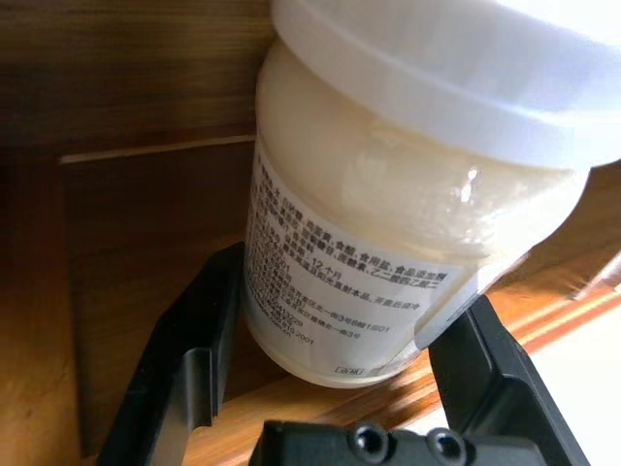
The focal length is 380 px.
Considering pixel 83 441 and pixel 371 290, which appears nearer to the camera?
pixel 371 290

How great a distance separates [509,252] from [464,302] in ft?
0.04

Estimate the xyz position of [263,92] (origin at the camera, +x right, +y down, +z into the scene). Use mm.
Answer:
(-8, -23, 63)

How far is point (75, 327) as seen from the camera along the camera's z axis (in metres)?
0.11

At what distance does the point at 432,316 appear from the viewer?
70mm

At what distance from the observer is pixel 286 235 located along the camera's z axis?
0.212 feet

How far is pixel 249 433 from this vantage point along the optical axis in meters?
0.10

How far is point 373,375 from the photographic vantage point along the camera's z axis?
0.284ft

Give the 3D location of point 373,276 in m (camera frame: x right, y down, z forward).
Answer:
(0.010, 0.007, 0.061)

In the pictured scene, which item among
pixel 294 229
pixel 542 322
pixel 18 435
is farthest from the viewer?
pixel 542 322

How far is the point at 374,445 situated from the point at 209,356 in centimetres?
3.2

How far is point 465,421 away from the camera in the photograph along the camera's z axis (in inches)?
3.16

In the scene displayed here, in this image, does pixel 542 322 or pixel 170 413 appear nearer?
pixel 170 413

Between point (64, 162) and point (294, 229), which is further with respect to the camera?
point (64, 162)

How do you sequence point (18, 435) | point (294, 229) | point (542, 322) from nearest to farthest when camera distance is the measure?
point (294, 229)
point (18, 435)
point (542, 322)

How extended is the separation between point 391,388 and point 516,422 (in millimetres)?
39

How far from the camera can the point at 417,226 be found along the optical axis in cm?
5.4

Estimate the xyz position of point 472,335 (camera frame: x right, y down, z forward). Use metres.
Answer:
(0.033, 0.021, 0.079)

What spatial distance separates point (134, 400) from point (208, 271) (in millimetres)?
31

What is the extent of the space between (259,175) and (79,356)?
0.08 m

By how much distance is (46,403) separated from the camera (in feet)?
0.32

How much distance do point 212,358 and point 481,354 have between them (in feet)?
0.17

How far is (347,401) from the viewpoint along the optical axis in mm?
103
